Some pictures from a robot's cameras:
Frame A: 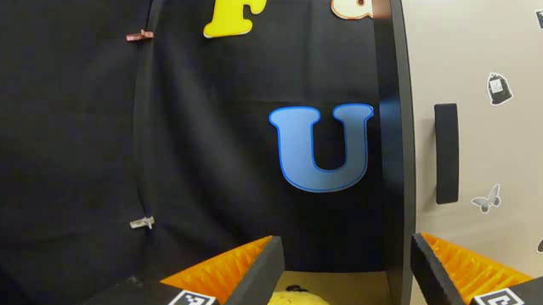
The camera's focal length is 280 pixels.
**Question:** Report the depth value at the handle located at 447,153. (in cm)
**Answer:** 28.5 cm

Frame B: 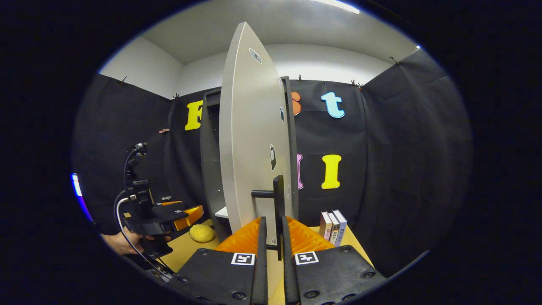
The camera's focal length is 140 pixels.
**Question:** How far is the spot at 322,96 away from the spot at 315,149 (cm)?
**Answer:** 53.8 cm

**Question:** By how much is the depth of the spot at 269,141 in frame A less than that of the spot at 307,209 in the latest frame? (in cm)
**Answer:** 15.5 cm

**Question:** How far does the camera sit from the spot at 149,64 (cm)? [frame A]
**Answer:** 89.9 cm

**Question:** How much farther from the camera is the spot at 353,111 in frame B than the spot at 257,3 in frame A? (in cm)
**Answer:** 15.1 cm

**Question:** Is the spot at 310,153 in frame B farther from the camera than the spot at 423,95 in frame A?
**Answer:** yep

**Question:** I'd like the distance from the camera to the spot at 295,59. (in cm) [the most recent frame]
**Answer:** 109.4 cm

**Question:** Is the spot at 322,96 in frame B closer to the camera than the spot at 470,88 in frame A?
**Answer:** nope

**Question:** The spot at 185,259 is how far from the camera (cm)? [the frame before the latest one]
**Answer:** 97.2 cm

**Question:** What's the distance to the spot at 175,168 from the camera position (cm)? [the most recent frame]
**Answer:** 87.2 cm

